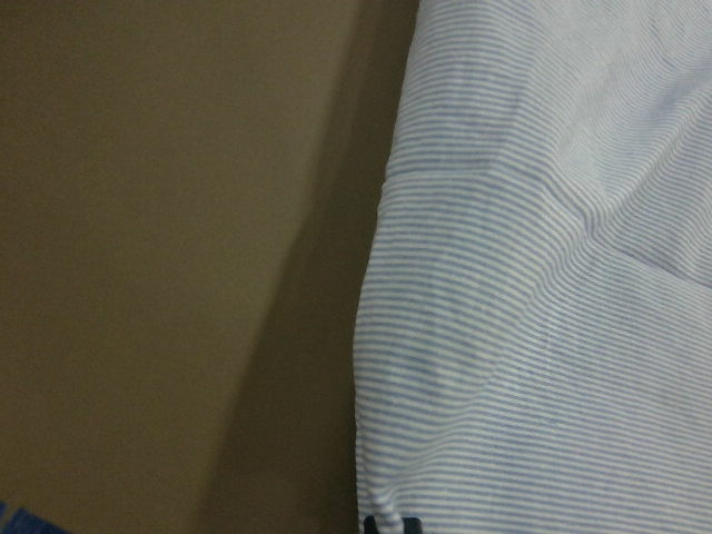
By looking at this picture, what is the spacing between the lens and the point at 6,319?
0.139 m

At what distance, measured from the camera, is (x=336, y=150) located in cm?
18.5

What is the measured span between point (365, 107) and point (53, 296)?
4.75 inches

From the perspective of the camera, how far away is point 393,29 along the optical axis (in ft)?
0.657

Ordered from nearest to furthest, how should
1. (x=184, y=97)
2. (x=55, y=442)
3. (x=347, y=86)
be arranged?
(x=55, y=442) < (x=184, y=97) < (x=347, y=86)

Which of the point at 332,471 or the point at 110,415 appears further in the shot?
the point at 332,471

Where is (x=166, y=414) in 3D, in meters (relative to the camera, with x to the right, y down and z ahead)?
(-0.056, 0.043, 0.154)

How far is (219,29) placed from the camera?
0.562ft

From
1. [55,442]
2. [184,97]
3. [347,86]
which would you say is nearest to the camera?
[55,442]

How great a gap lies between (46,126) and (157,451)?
0.325 feet

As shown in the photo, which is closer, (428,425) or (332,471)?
(428,425)

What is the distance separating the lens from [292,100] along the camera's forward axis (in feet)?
0.590

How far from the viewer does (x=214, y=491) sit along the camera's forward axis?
0.157 metres

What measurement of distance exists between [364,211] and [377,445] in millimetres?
81

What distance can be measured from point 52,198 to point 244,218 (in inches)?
2.15

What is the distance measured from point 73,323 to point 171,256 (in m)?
0.033

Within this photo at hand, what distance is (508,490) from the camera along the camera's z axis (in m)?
0.178

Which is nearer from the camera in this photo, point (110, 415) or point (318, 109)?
point (110, 415)

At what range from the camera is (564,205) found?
176 millimetres

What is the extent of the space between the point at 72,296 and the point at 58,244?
0.015 m

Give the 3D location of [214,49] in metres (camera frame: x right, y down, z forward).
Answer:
(-0.047, -0.073, 0.170)

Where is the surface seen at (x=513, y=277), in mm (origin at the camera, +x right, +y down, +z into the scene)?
(49, 2, 163)

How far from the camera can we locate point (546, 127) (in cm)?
17.6
